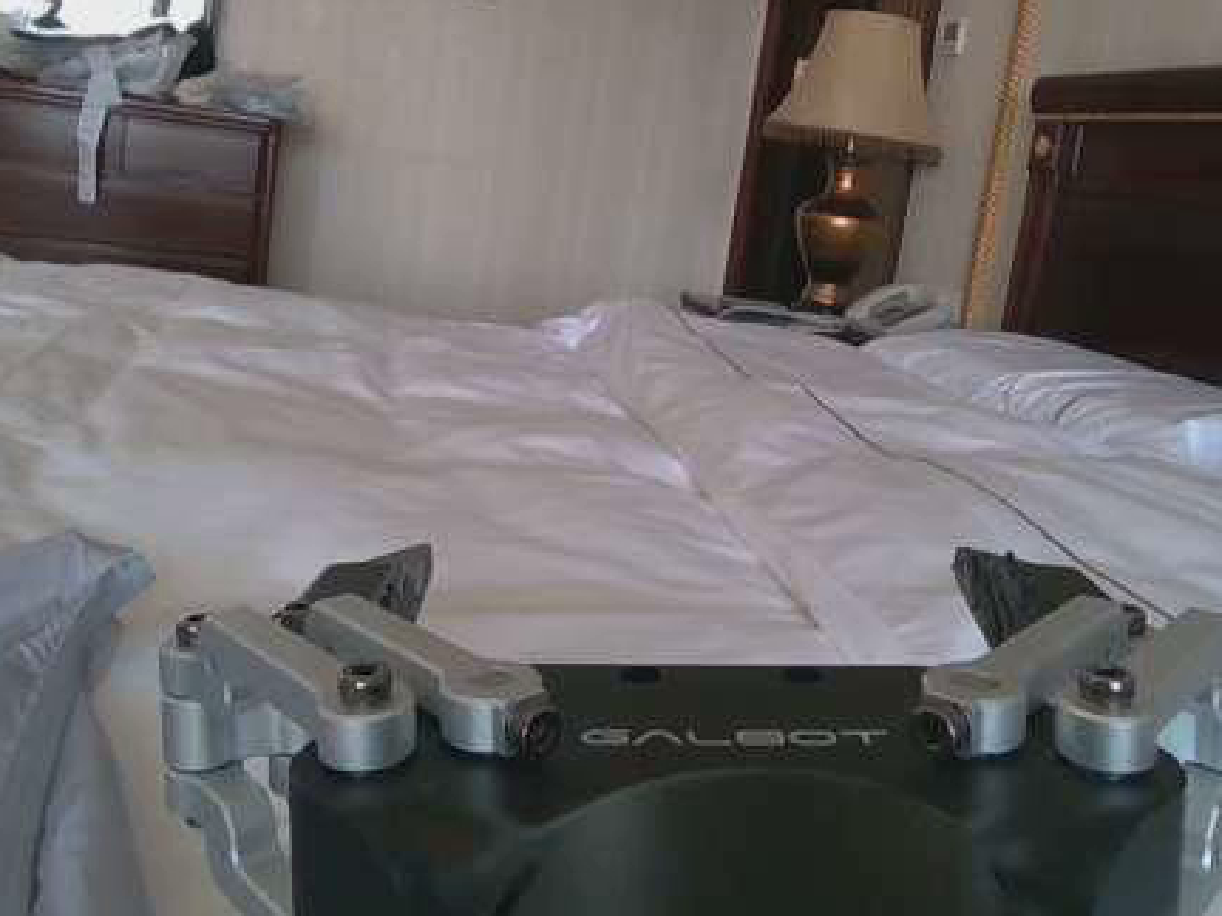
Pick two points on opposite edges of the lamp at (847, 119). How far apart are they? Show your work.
Physical size ≈ 57.5 cm
Endpoints: (832, 13), (867, 251)
Size in the image = √((867 - 832)² + (251 - 13)²) = 241 px
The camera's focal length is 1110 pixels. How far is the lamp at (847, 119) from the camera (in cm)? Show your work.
Depth = focal length × physical size / size in the image = 1110 × 57.5 / 241 = 264.8 cm
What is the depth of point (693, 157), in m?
3.962
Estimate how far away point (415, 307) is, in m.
3.787
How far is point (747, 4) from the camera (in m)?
3.924
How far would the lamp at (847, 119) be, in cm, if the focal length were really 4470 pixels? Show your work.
Depth = focal length × physical size / size in the image = 4470 × 57.5 / 241 = 1066.5 cm
